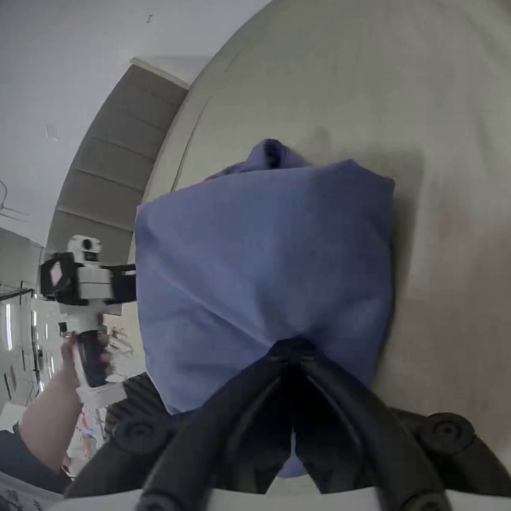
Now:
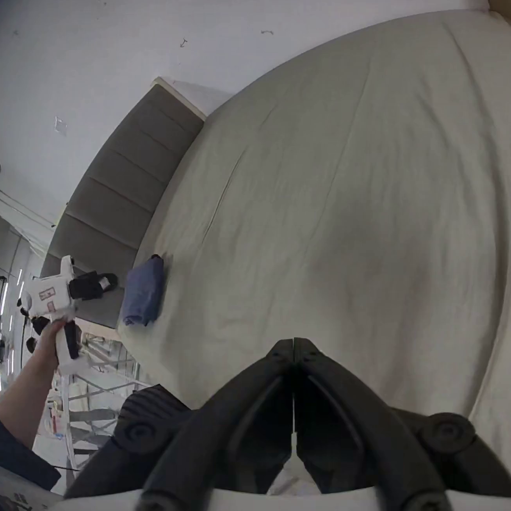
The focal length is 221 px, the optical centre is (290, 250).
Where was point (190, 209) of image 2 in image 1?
[164, 176]
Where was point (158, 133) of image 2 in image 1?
[140, 111]
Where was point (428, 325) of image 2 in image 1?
[451, 303]
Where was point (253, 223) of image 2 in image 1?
[201, 170]
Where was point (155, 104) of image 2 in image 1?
[133, 84]
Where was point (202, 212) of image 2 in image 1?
[171, 176]
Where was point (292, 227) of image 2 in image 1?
[233, 159]
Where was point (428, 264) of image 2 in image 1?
[440, 159]
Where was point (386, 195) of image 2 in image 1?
[349, 74]
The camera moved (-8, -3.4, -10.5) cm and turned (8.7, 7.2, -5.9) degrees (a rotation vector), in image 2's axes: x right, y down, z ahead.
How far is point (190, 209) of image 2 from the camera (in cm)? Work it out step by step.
In image 1: (164, 176)
Lens distortion: too large to triangulate
Depth by eye ~ 56.9 cm
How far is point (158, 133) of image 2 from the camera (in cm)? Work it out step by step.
In image 1: (140, 111)
Lens distortion: too large to triangulate
Depth by eye ~ 82.3 cm
